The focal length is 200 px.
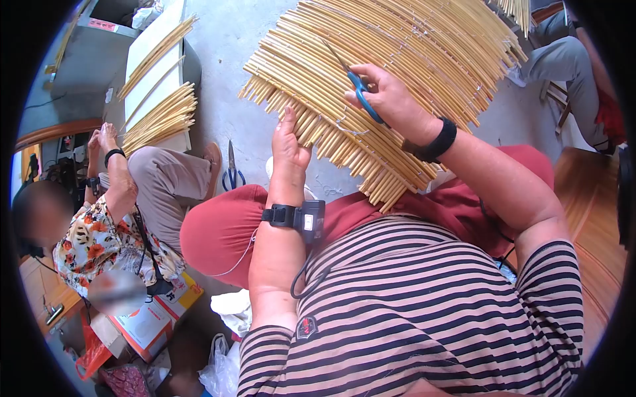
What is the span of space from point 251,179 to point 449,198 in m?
0.642

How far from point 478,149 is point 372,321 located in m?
0.228

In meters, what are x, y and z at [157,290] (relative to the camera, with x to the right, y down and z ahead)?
(-0.551, 0.307, 0.459)

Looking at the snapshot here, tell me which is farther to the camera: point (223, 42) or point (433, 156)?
point (223, 42)

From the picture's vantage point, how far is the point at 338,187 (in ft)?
2.278

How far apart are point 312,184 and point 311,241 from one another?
1.310ft

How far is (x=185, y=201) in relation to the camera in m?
0.910

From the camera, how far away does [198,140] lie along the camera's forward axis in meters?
0.738

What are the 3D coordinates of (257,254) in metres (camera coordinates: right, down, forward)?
(-0.107, 0.092, 0.313)

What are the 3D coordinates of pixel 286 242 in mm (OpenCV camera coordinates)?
(-57, 69, 311)

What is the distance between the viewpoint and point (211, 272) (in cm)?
30.3

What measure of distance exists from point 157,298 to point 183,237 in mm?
901

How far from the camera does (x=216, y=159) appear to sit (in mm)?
703

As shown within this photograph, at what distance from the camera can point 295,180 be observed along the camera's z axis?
341mm

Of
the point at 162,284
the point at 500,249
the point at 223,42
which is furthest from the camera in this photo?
the point at 223,42

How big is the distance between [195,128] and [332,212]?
73.6 cm

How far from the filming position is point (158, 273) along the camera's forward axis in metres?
0.463

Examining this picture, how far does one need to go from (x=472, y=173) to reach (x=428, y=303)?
0.162 meters

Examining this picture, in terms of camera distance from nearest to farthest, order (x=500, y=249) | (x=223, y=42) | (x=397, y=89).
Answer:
(x=397, y=89) < (x=500, y=249) < (x=223, y=42)

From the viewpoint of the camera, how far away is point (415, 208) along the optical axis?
1.178 feet

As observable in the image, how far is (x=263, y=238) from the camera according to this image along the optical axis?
1.042 feet

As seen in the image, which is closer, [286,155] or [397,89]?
[397,89]
